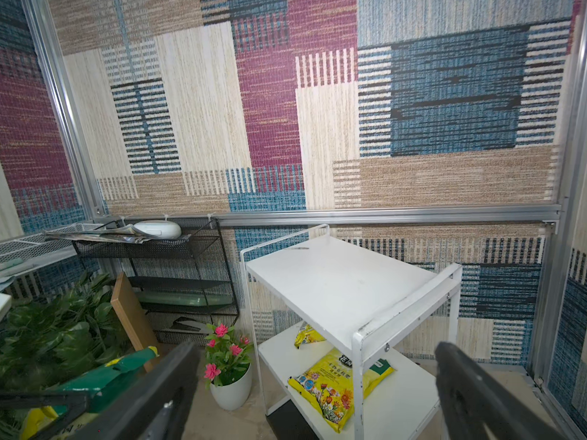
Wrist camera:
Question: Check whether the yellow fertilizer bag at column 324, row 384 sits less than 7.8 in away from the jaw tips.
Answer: No.

